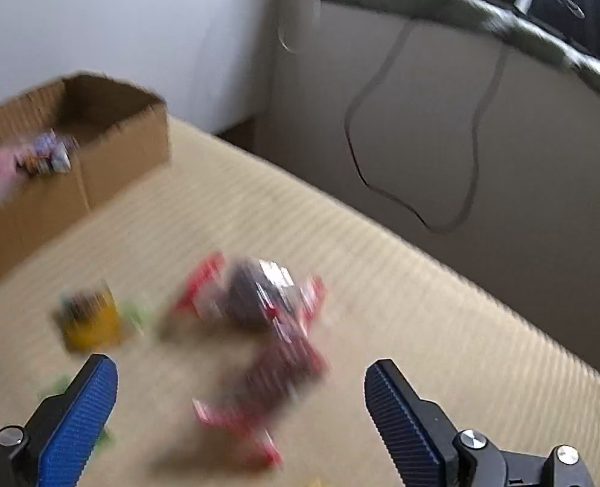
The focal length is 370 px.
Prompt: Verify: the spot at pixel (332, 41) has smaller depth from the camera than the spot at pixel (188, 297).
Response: no

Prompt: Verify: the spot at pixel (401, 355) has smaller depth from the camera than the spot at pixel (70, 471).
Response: no

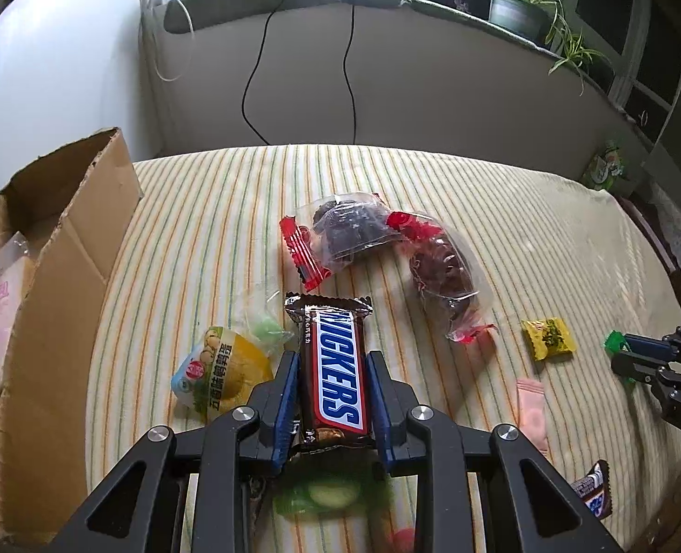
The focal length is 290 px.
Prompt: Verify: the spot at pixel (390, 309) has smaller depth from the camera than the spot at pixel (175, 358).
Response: no

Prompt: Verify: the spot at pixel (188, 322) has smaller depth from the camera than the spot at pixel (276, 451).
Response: no

